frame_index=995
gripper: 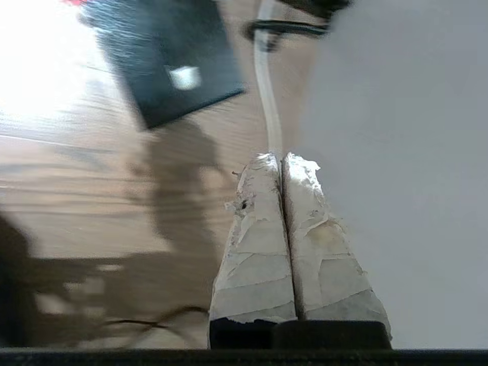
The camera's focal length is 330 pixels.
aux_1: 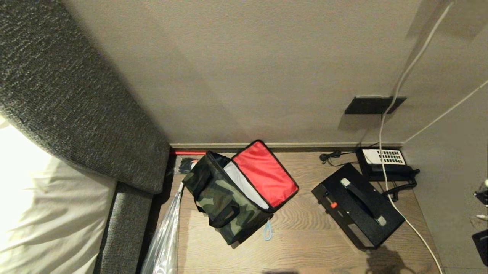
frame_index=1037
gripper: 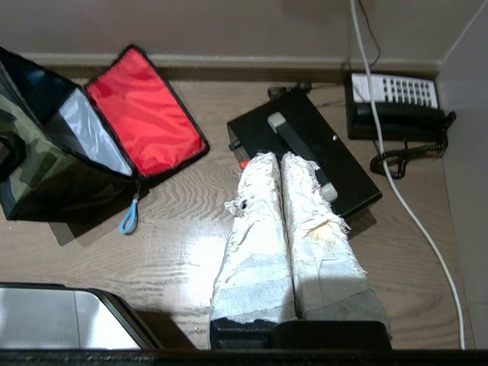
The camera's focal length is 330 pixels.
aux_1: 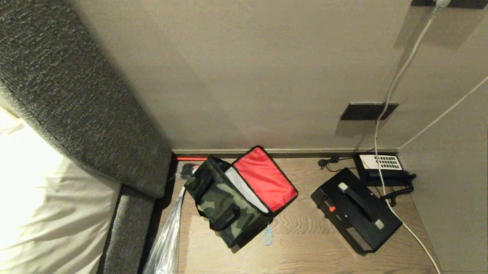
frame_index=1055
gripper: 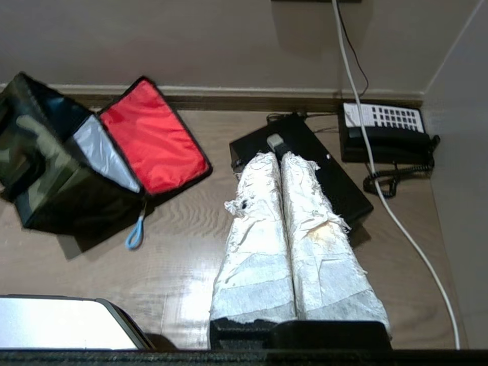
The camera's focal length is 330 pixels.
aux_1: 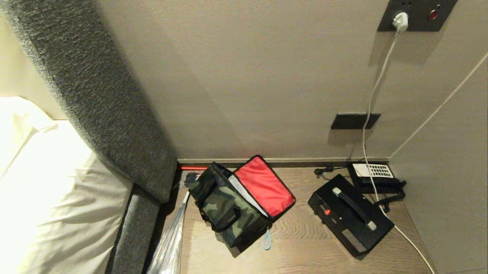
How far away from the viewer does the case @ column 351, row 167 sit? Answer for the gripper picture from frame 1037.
22.4 inches
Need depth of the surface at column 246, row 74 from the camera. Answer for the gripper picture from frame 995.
24.6 inches
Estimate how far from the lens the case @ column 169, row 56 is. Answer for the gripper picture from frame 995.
16.9 inches
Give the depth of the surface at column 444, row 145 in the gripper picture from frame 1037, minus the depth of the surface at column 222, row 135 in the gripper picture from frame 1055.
-6.5 inches
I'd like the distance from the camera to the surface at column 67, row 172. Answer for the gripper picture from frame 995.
21.9 inches
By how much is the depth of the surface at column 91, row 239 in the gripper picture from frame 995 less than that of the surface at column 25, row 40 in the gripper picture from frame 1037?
6.4 inches
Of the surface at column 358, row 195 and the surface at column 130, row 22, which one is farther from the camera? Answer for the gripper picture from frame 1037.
the surface at column 130, row 22
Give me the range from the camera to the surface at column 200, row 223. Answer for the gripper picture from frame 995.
27.0 inches
